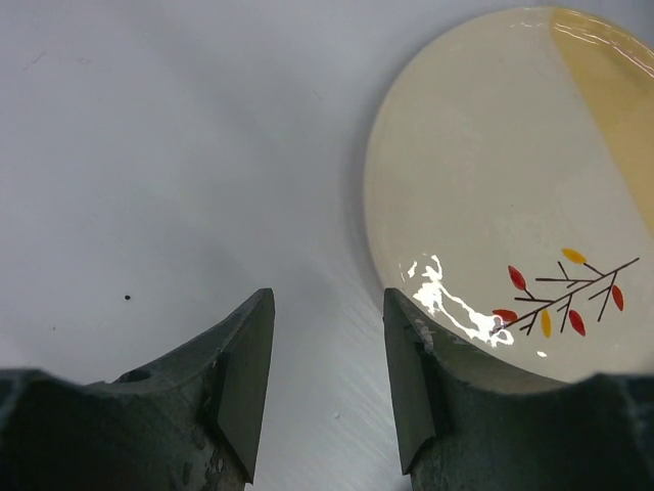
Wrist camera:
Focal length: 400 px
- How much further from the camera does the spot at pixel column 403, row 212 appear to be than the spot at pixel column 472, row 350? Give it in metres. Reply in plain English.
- The depth of the spot at pixel column 403, row 212 exceeds that of the spot at pixel column 472, row 350 by 0.10 meters.
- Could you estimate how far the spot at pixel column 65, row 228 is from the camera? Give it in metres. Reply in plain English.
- The estimated depth of the spot at pixel column 65, row 228 from the camera is 0.17 meters.
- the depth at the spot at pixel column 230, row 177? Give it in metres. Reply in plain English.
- The image puts the spot at pixel column 230, row 177 at a depth of 0.18 meters.
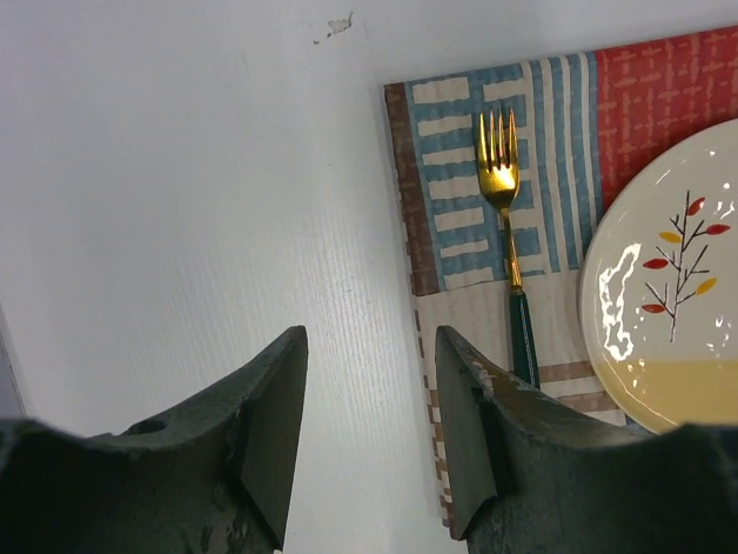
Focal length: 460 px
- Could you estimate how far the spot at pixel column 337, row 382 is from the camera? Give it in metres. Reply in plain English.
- The estimated depth of the spot at pixel column 337, row 382 from the camera is 0.31 meters.
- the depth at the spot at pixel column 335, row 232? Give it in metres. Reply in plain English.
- The image puts the spot at pixel column 335, row 232 at a depth of 0.29 meters.
